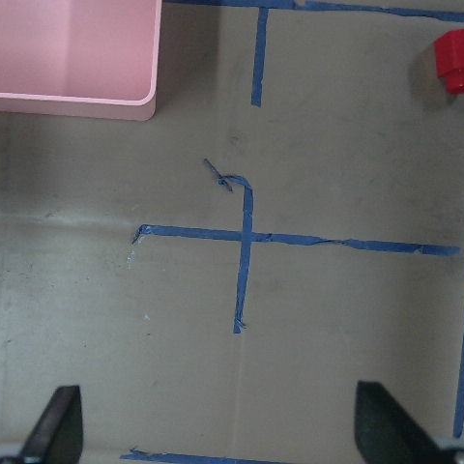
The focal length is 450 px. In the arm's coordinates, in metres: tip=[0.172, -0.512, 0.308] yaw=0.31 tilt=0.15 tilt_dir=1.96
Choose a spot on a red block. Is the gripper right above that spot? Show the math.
Red block: at (460, 58)
Going straight down, the gripper lands at: (199, 299)
Gap right in the image ≈ 0.254 m
Gap up in the image ≈ 0.230 m
Image right, in the arm's axes = (cos(yaw), sin(yaw)) = (cos(0.31), sin(0.31)) = (0.952, 0.305)
Image up, in the arm's axes = (-sin(yaw), cos(yaw)) = (-0.305, 0.952)
Move = gap right · image right + gap up · image up = 0.254 · (0.952, 0.305) + 0.230 · (-0.305, 0.952) = (0.172, 0.296) m
New position = tip + move = (0.172, -0.512) + (0.172, 0.296) = (0.344, -0.216) m
Length of the move = √(0.172² + 0.296²) = 0.342 m
Lined up (within 0.02 m)? 0.342 ≥ 0.02, so no
